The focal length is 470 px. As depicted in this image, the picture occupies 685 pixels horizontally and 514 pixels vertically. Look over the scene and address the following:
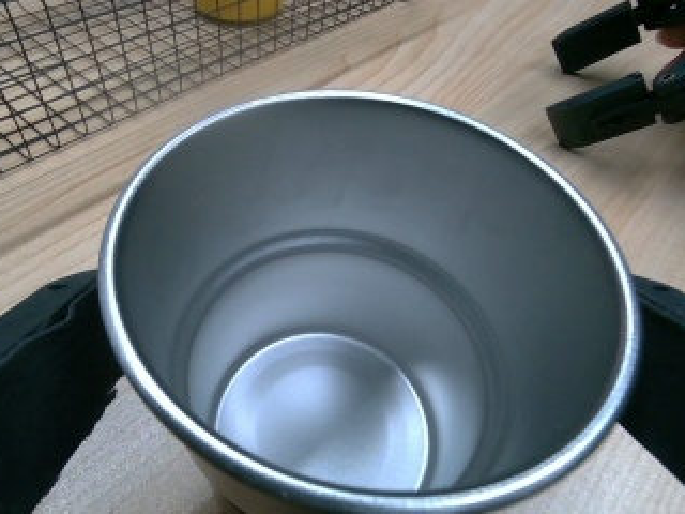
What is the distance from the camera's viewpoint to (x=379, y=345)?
0.462ft

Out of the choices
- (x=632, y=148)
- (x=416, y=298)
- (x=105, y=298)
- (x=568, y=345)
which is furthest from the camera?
(x=632, y=148)

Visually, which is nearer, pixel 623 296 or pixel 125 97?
pixel 623 296

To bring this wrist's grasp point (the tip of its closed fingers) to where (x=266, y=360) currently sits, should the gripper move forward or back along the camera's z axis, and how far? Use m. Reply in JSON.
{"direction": "forward", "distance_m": 0.027}

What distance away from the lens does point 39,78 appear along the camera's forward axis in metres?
0.228

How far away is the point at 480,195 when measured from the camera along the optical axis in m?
0.099

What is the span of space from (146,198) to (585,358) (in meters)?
0.065

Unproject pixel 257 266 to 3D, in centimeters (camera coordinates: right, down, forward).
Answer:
(-2.2, 0.2, 11.8)

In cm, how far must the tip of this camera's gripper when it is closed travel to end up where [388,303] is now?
2.2

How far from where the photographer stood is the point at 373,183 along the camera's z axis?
0.109 metres

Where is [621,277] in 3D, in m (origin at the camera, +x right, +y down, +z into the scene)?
(0.038, 0.003, 0.067)

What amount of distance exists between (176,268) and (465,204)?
6.1 centimetres

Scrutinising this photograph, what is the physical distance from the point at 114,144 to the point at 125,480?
14.6cm

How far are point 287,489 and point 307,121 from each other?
0.074 meters

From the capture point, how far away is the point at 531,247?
0.092m

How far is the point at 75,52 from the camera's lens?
246mm

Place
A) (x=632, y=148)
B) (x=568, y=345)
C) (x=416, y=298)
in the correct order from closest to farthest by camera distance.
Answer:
1. (x=568, y=345)
2. (x=416, y=298)
3. (x=632, y=148)

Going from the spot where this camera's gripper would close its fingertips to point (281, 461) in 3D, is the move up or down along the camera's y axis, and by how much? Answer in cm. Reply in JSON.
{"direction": "down", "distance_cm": 4.8}

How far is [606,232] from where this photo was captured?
0.078m

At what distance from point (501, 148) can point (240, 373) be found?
94mm

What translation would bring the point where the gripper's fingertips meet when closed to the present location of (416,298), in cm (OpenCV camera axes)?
(2.0, 0.4, 1.2)

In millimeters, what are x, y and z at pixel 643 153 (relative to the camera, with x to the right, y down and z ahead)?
(152, -53, 249)

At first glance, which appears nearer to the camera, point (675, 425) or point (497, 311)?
point (675, 425)

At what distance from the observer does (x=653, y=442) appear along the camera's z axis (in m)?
0.077

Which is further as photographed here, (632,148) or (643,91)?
(632,148)

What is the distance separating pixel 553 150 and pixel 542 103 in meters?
0.043

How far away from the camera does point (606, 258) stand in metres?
0.076
